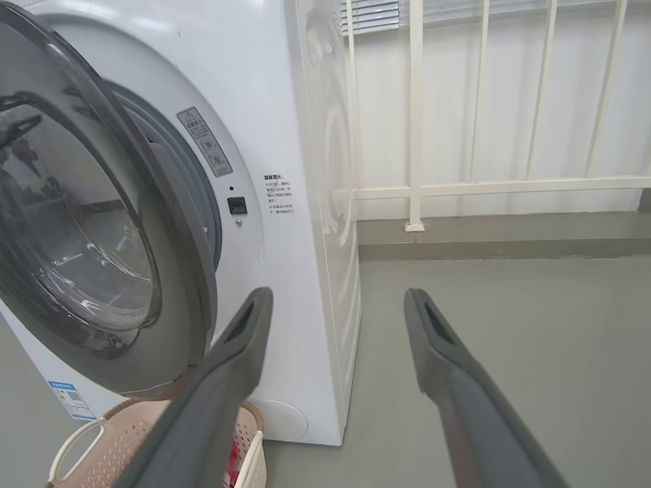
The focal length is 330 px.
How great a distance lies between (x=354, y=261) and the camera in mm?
788

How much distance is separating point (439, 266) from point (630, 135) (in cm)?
77.2

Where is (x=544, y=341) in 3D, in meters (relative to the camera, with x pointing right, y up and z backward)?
(0.521, -0.232, -0.762)

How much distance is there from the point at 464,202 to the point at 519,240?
31.3cm

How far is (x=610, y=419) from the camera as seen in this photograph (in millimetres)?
549

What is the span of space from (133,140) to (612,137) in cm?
144.7

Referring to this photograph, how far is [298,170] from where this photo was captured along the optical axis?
37.1 centimetres

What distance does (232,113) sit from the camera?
35.8cm

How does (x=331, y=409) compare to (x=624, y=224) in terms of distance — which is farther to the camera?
(x=624, y=224)

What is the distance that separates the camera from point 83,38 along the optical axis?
367 millimetres

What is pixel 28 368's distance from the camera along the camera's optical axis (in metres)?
0.877

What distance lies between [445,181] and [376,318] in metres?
0.717

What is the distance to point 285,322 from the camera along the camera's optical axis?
45.4 centimetres

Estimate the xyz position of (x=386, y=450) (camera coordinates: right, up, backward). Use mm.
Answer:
(107, -364, -554)

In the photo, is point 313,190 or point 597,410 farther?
point 597,410

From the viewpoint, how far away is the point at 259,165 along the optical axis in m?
0.375

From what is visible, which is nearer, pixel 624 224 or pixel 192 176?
pixel 192 176

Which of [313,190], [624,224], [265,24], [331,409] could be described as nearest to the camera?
[265,24]

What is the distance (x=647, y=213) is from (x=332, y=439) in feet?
4.698

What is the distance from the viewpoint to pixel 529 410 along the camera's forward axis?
0.596 metres

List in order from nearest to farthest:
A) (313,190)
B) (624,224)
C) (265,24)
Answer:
(265,24) → (313,190) → (624,224)

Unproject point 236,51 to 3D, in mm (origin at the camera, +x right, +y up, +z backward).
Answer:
(-87, 186, -335)

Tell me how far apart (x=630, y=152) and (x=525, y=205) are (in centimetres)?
36.4
